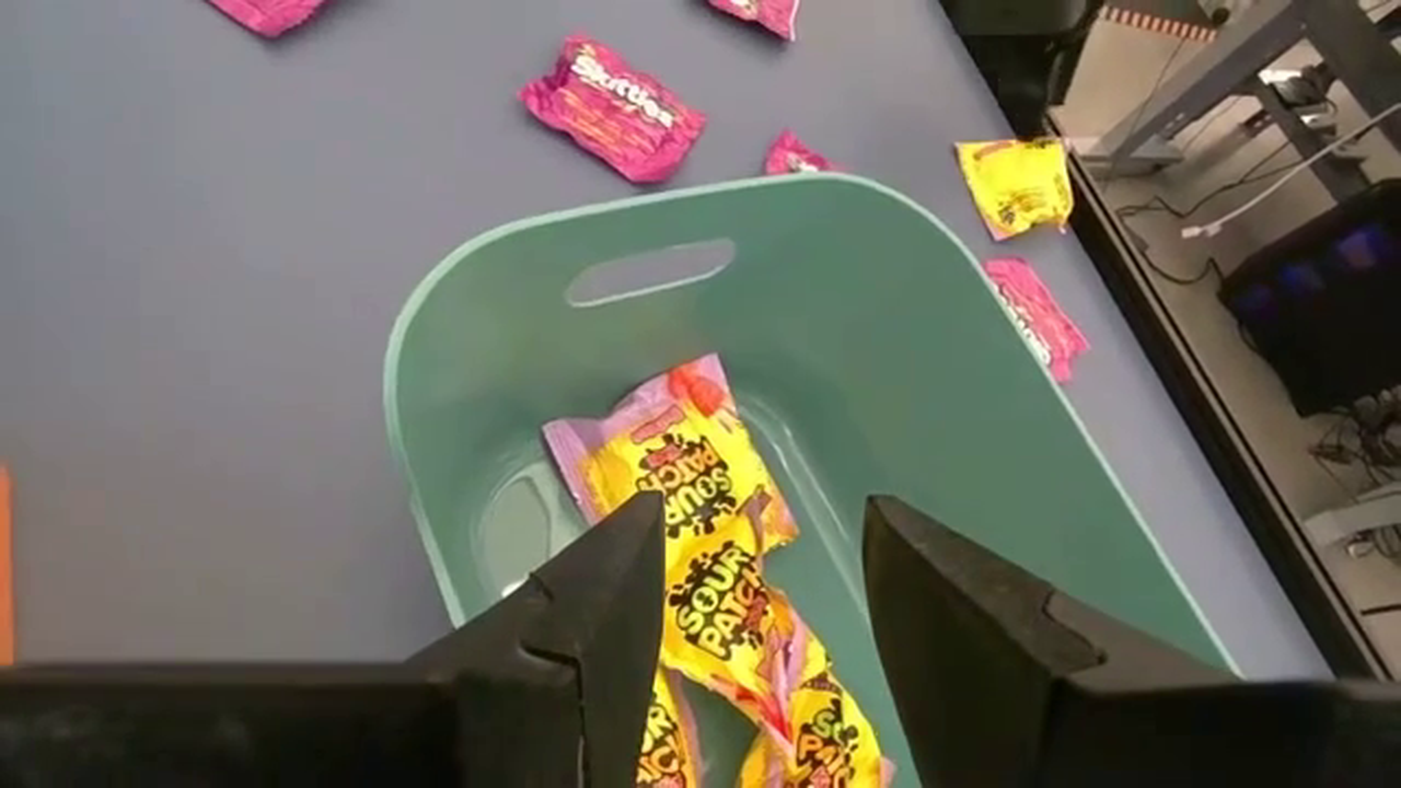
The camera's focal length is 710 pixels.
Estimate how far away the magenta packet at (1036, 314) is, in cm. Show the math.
Actual size ~ 7.4 cm
Edge pixels: (995, 261), (1071, 360)
Apparent size = sqrt((1071 - 995)**2 + (360 - 261)**2) = 125 px
Depth = focal length * actual size / apparent size = 710 * 7.4 / 125 = 42.0 cm
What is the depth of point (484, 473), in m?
0.259
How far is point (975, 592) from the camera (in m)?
0.073
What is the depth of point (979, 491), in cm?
25.3
